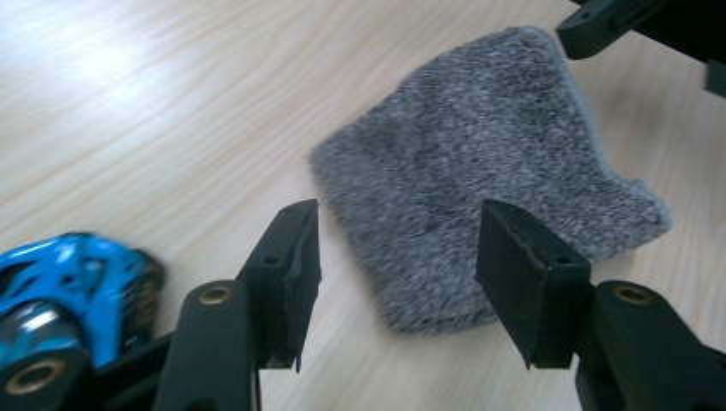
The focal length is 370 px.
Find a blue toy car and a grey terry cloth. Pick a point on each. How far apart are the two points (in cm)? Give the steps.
Blue toy car: pixel (81, 285), depth ≈ 14.0 cm
Grey terry cloth: pixel (480, 132), depth ≈ 17.6 cm
Difference in the image plane ≈ 17.5 cm
Depth difference = 17.6 − 14.0 = 3.6 cm
Total distance = √(difference in the image plane² + depth difference²) = √(17.5² + 3.6²) = 17.9 cm
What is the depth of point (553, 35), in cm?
31.6
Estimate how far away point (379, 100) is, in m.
0.243
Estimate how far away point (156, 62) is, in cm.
23.3
